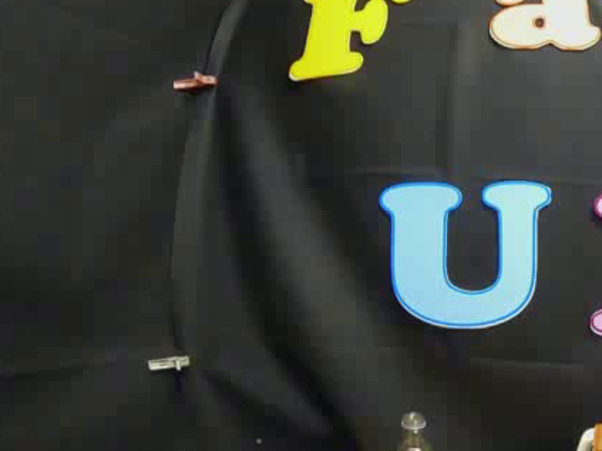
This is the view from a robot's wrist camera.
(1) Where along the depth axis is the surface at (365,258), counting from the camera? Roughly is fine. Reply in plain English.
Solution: About 911 millimetres.
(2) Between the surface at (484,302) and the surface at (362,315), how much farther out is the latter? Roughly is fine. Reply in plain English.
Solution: Around 118 millimetres deeper.
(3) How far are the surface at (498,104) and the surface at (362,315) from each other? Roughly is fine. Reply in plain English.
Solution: 558 millimetres or so.
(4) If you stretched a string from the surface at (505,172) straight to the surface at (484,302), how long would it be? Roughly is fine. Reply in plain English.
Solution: That's roughly 286 millimetres.
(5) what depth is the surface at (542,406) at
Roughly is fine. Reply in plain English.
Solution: It's roughly 699 millimetres from the lens.
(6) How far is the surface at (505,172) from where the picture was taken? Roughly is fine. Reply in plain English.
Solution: That's 793 millimetres.
